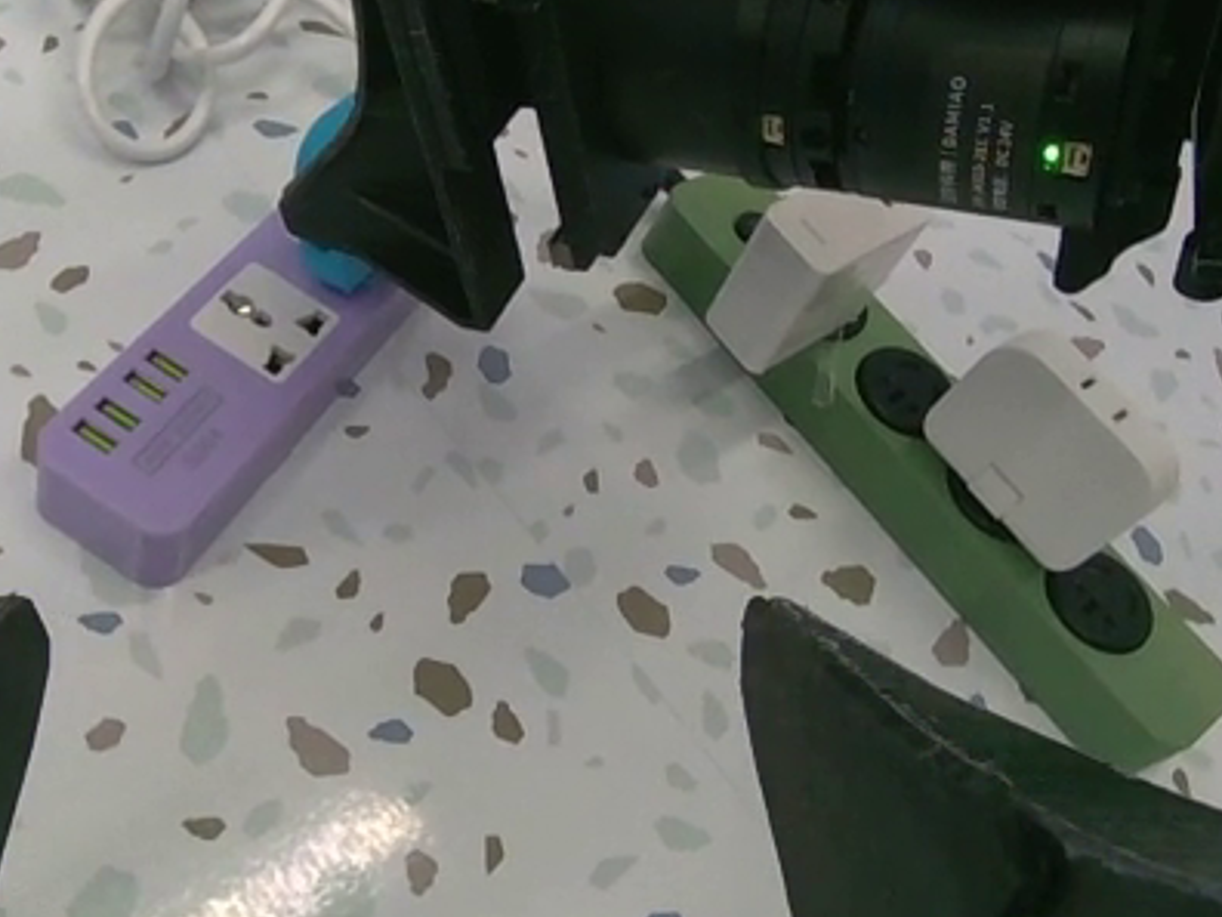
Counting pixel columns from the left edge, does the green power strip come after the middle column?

yes

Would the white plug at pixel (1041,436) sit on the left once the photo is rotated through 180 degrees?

yes

